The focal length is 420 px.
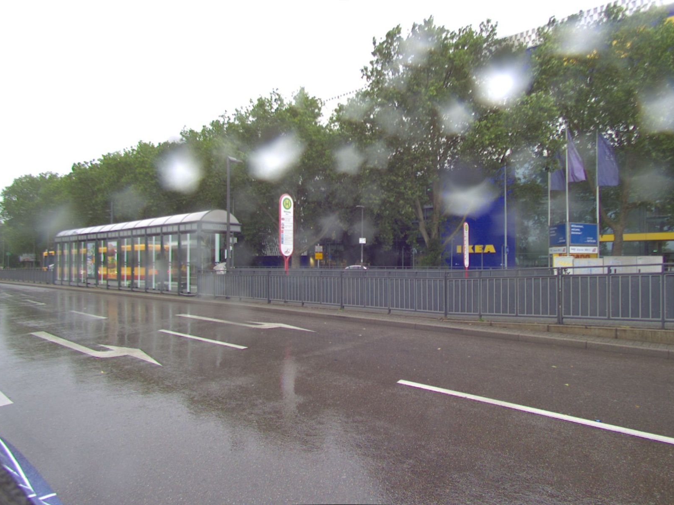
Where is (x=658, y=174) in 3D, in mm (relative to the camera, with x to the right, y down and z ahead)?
(23821, -5594, 30562)

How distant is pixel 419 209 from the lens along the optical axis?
35.8 meters

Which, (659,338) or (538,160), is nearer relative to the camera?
(659,338)

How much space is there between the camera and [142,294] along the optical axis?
1743 cm

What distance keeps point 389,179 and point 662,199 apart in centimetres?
2086

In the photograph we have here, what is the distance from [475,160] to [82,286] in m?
24.4

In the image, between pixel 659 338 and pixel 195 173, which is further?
pixel 195 173

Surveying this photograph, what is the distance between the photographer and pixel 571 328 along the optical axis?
22.4 feet

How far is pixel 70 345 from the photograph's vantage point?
297 inches

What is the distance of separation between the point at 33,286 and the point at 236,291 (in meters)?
20.6

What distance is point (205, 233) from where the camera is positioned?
58.6 feet

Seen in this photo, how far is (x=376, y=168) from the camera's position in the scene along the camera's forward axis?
3336cm

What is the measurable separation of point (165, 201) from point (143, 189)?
16.2ft

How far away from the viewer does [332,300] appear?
415 inches

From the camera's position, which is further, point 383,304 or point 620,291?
point 383,304

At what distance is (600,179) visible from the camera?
30.0m

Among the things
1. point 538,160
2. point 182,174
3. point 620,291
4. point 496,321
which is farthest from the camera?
point 182,174

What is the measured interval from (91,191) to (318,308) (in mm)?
63490

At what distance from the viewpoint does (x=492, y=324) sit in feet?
25.3

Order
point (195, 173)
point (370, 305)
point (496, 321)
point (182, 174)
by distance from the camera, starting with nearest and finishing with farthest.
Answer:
point (496, 321) < point (370, 305) < point (195, 173) < point (182, 174)

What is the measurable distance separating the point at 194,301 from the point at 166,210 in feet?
182

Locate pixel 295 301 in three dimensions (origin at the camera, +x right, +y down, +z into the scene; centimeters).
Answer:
(-114, 130, 1146)

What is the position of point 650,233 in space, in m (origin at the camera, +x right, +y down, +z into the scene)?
(34.17, -1.97, 44.99)
